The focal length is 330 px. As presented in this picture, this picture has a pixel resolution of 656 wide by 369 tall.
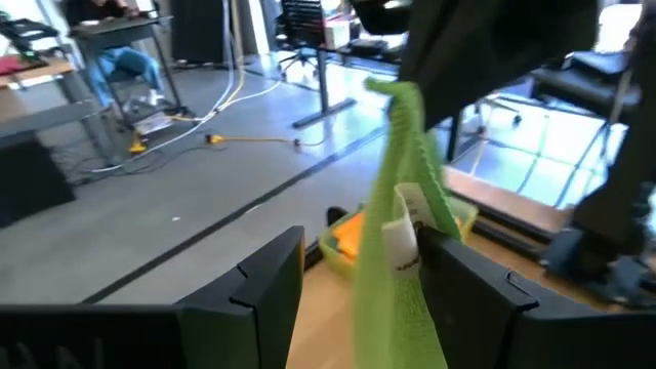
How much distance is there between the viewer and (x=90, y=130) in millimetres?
2753

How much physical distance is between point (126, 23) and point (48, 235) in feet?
6.422

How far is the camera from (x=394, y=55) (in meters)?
2.015

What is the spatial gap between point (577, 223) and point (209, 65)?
5.231m

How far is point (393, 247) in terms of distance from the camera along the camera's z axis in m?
0.100

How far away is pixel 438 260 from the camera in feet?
0.288

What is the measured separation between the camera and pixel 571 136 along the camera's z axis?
2510mm

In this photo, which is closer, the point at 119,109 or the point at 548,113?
the point at 548,113

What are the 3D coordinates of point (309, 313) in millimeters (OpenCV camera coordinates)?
(-37, 207, 548)

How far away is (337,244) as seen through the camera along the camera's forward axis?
0.610 m

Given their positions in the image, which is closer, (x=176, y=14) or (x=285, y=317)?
(x=285, y=317)

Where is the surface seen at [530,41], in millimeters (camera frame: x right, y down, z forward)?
(71, -52, 117)

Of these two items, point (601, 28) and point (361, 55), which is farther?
point (361, 55)

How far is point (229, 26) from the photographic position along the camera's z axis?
177.12 inches

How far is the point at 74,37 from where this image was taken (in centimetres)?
274.4

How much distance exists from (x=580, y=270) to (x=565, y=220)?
15.2cm

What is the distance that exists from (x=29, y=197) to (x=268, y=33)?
11.788ft
